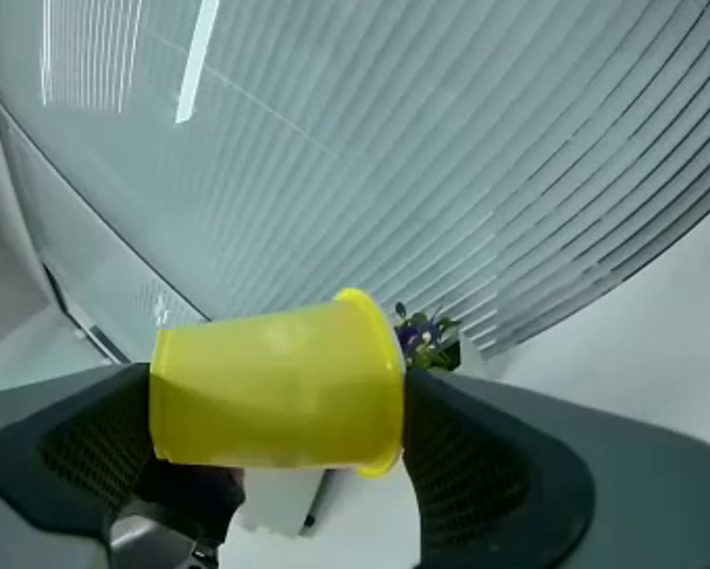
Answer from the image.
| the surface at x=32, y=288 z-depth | 70 inches |
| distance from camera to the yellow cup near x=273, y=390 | 3 inches |
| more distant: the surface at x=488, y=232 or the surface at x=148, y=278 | The surface at x=148, y=278 |
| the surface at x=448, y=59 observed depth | 10 inches |
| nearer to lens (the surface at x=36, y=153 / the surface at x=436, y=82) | The surface at x=436, y=82 |
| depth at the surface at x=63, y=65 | 14 inches |
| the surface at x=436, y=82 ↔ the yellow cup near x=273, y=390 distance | 12 inches |
